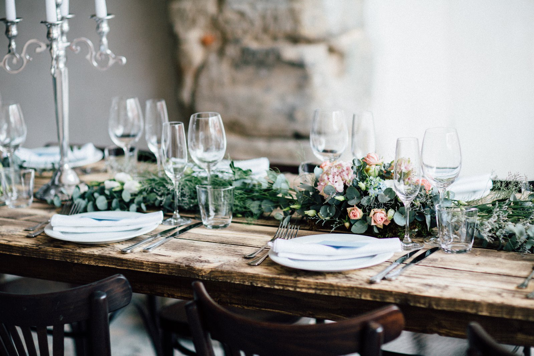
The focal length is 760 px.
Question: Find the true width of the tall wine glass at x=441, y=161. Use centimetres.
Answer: Approximately 8cm.

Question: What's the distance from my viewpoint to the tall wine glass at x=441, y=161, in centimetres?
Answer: It's about 154cm away.

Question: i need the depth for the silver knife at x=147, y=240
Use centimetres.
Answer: Estimated at 168cm.

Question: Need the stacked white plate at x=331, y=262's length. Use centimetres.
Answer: It's about 24cm long.

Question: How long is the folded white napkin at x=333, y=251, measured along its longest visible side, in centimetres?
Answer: I'd put the folded white napkin at x=333, y=251 at 25cm.

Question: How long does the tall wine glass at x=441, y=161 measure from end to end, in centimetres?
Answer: Probably 24cm.

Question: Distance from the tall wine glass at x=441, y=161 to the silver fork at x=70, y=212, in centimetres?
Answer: It comes to 92cm.

